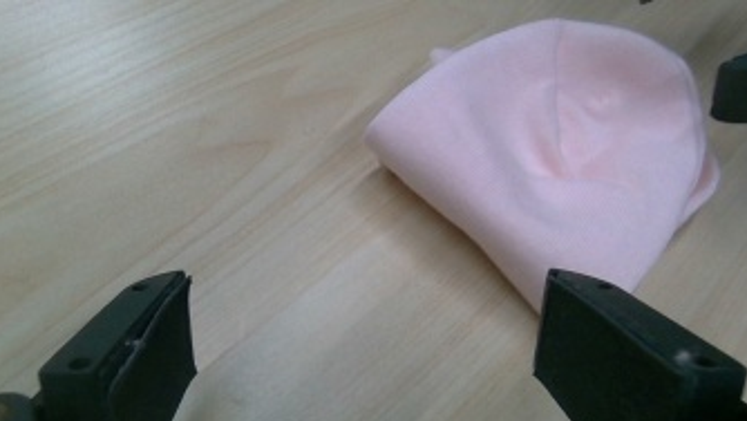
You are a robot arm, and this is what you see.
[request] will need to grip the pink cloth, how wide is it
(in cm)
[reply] 7.8 cm
